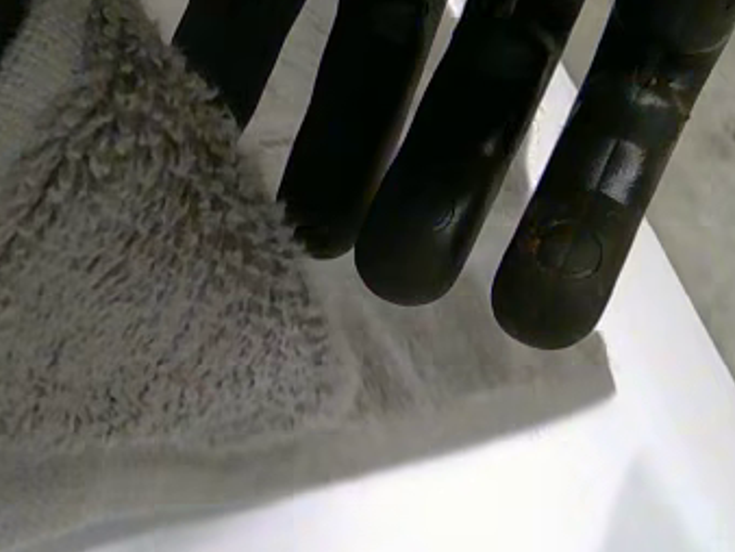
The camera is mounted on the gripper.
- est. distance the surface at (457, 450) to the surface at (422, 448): 2.1 centimeters
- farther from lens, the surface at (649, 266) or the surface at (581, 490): The surface at (649, 266)
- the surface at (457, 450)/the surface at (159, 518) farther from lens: The surface at (457, 450)
